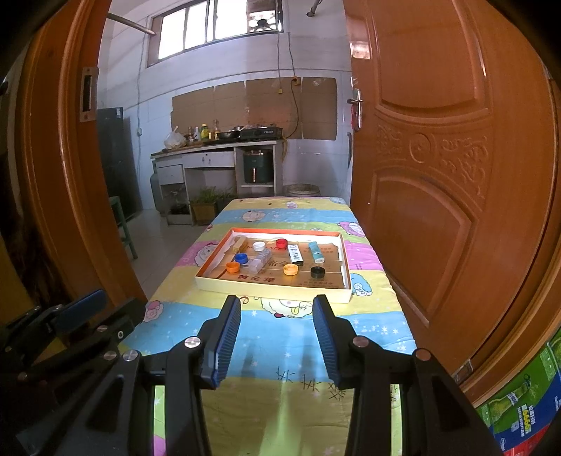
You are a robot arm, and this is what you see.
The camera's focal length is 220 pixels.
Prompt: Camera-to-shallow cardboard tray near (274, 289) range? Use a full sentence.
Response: Looking through the camera, the shallow cardboard tray near (274, 289) is about 380mm away.

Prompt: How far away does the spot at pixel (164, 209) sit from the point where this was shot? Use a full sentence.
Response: The spot at pixel (164, 209) is at a depth of 2032mm.

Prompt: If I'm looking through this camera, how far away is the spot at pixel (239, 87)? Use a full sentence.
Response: Seen from the camera, the spot at pixel (239, 87) lies at a depth of 1731mm.

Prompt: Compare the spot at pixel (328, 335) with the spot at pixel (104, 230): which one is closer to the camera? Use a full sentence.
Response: From the camera's viewpoint, the closer of the spot at pixel (328, 335) and the spot at pixel (104, 230) is the spot at pixel (328, 335).

